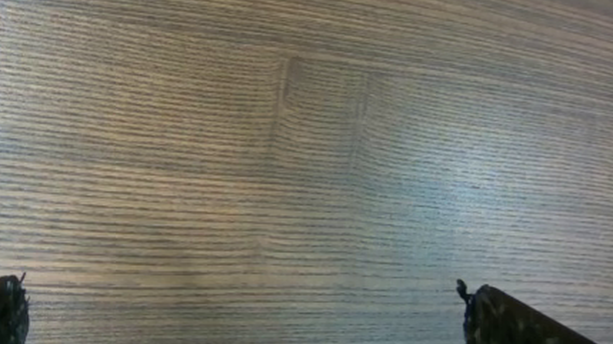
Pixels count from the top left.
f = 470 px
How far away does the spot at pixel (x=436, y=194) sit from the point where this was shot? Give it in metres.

around 0.217 m

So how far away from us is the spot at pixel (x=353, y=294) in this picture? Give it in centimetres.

around 20.7 cm

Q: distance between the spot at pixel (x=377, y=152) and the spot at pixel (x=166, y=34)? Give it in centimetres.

around 9.9 cm

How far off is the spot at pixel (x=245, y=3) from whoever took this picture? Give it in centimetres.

around 17.2 cm

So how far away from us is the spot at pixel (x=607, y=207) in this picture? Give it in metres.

around 0.262 m

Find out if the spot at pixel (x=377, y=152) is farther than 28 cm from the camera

no

